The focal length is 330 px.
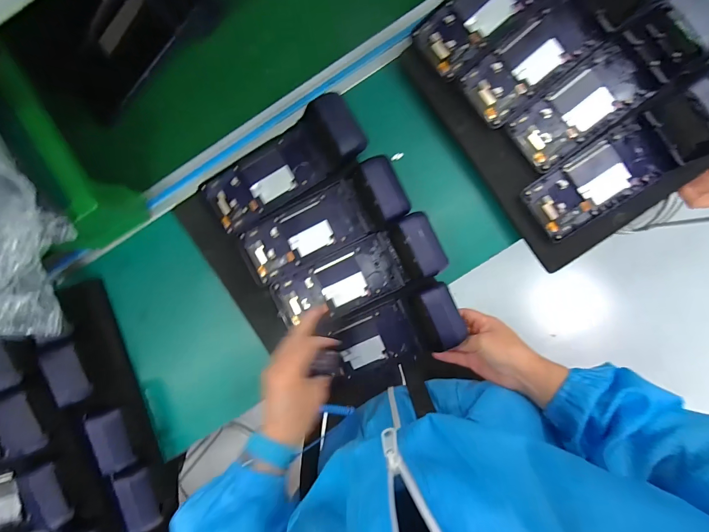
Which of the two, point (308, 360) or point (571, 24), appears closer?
point (308, 360)

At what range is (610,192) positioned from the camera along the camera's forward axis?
413 mm

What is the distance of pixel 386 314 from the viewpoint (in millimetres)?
444

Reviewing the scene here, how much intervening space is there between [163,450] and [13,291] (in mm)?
288

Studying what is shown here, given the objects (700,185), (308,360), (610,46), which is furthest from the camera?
(700,185)

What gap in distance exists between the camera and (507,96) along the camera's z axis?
0.414 meters

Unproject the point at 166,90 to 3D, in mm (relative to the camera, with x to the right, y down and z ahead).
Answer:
(-264, -245, 468)

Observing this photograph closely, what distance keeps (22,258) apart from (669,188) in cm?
73.0

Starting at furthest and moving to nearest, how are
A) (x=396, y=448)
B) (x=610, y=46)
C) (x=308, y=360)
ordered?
(x=610, y=46)
(x=308, y=360)
(x=396, y=448)

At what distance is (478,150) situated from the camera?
429 mm

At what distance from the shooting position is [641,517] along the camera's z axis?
0.545 ft

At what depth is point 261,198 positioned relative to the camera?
450 mm

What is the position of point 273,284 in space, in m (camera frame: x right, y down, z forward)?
(-0.109, 0.025, 0.451)

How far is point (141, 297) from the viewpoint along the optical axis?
1.546ft

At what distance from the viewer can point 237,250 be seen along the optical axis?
17.74 inches

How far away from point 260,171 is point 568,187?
396 mm

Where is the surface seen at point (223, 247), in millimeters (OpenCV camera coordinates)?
(-178, -25, 453)

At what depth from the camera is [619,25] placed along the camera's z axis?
38.4 cm

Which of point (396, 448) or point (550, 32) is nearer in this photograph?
point (396, 448)

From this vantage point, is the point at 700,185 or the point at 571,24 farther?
the point at 700,185

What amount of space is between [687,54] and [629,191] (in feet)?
0.558

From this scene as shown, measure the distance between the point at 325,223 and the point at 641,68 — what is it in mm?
420

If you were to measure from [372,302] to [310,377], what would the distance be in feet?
0.454
